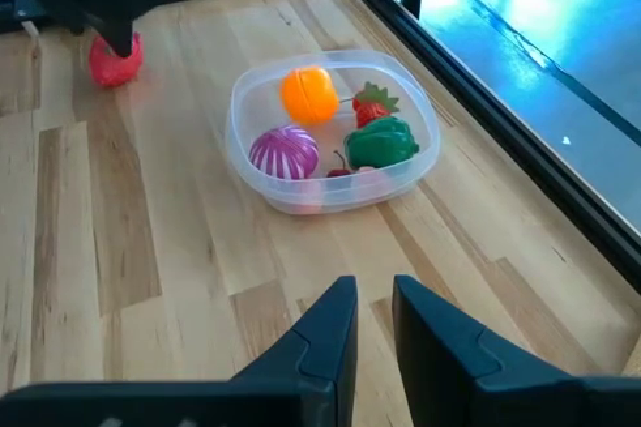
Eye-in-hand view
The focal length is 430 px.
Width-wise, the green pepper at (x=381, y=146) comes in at 5.6 centimeters.
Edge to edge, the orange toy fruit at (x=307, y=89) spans 4.8 centimeters.
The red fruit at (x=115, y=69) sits 43.7 centimeters from the camera.
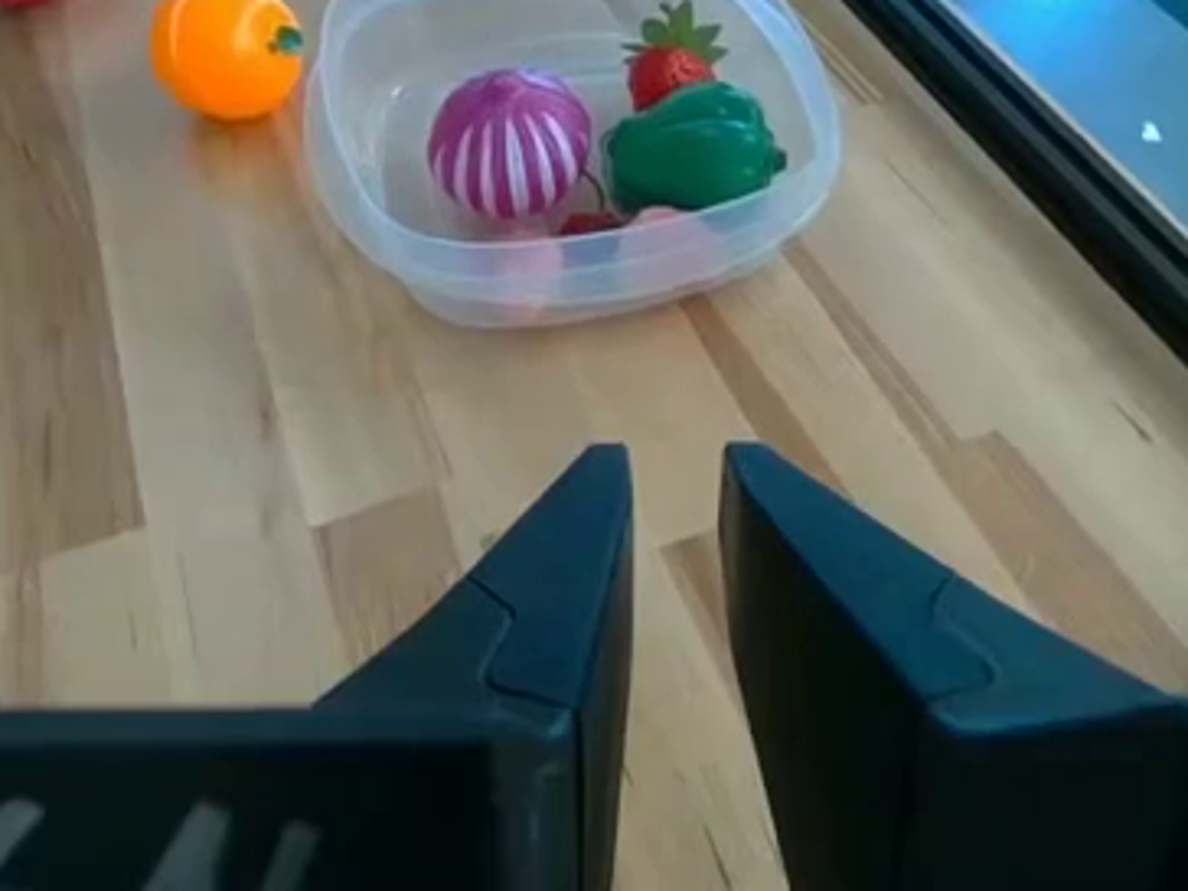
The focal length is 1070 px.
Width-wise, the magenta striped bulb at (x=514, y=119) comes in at 5.1 centimeters.
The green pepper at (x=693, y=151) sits 34.7 centimeters from the camera.
